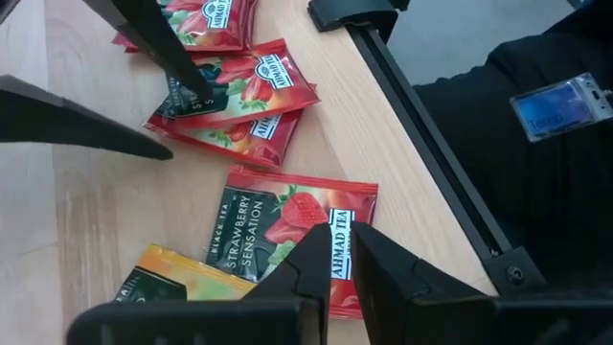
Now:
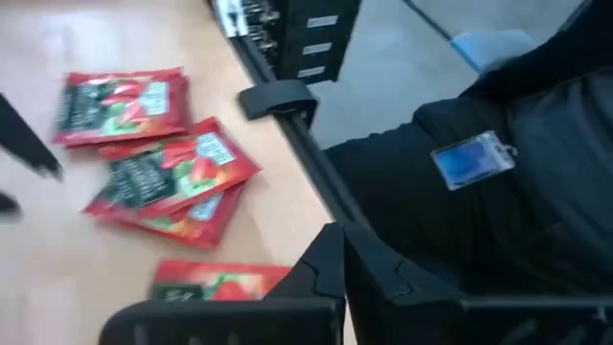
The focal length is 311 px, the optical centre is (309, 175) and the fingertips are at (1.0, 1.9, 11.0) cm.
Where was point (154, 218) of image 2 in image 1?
[214, 135]
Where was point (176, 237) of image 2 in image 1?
[239, 155]
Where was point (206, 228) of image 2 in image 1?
[268, 147]
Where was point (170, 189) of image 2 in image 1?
[220, 104]
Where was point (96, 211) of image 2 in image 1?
[157, 120]
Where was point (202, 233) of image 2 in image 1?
[264, 152]
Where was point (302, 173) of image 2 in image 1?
[377, 94]
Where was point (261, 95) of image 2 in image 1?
[334, 3]
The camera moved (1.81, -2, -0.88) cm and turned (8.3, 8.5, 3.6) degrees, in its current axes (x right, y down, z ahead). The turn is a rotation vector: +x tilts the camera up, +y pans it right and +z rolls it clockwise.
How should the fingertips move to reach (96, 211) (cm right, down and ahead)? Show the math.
Match in image 1: (157, 120)
Lens distortion: small
Without the rotation = (157, 120) rotated by (-8.3, -8.5, -3.6) degrees = (95, 175)
Disparity in y = 175 - 211 = -36 px
Pixels from centre = 175 - 175 = 0 px
Depth = (focal length · move down - pixels from centre · move ahead) / disparity = (311 · (-2) - 0 · (-0.88)) / (-36) = (-622 - 0) / (-36) = -622 / (-36) = 17.3 cm
Right of the camera ≈ -12.0 cm
Down from the camera ≈ 2.0 cm
Offset = (right, down, depth) - fingertips = (-12.0, 2.0, 17.3) - (1.0, 1.9, 11.0) = (-13.0, 0.1, 6.3) cm
Between the fingers? no
